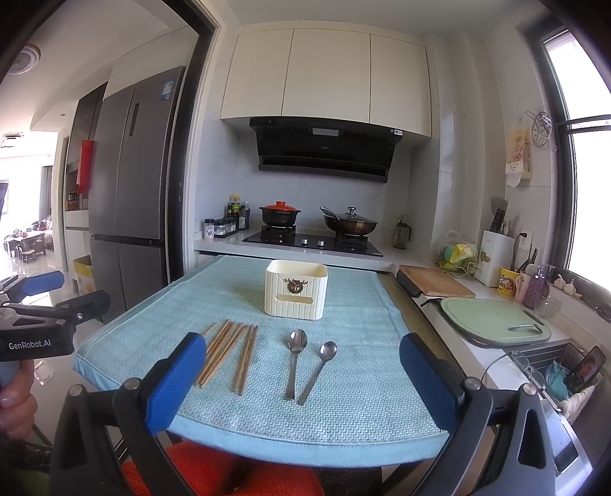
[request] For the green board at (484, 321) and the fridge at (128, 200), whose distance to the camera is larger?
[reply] fridge
